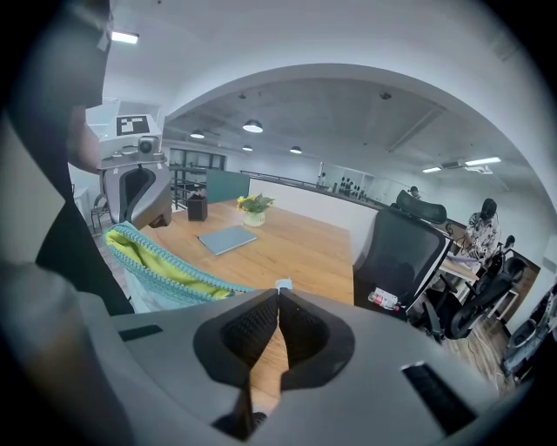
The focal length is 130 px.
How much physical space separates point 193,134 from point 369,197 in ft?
24.11

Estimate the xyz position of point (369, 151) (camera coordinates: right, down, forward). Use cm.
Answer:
(346.6, -279.2, 408.7)

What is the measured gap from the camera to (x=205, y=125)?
3901mm

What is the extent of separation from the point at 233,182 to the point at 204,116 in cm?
439.3

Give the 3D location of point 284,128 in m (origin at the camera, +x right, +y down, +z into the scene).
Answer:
(0.185, -3.524, 4.237)

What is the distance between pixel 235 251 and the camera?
0.47m

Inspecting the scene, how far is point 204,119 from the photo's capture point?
3.60m

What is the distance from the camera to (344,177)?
16.511 feet

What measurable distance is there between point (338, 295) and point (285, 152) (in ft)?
19.44

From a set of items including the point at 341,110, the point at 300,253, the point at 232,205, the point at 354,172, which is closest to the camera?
the point at 300,253

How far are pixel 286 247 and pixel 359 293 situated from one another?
688 mm

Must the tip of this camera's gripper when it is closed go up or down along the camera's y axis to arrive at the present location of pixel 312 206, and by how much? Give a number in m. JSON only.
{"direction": "up", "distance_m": 0.191}

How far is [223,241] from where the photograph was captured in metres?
0.51

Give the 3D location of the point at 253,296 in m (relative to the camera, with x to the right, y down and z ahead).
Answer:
(-0.020, 0.057, 0.094)

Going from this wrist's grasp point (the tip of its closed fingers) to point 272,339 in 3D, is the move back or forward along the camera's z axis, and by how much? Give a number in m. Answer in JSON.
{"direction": "forward", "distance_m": 0.112}

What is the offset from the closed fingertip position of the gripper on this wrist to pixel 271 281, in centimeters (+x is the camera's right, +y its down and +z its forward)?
(-1.4, 12.0, 26.5)

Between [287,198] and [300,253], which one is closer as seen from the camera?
[300,253]

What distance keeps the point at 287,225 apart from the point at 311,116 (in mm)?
4279

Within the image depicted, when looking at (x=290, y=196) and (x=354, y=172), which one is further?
(x=354, y=172)

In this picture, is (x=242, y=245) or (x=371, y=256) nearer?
(x=242, y=245)

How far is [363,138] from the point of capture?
3822 millimetres

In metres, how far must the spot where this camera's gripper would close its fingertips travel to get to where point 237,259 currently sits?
0.36

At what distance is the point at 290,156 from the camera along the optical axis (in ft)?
17.35

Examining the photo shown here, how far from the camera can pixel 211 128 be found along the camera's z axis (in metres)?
4.20

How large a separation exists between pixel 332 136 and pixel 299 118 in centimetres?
165.6

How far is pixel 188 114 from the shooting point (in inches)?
123.19

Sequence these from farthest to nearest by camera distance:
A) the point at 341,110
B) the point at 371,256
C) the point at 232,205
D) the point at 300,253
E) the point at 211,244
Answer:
the point at 341,110
the point at 232,205
the point at 371,256
the point at 300,253
the point at 211,244
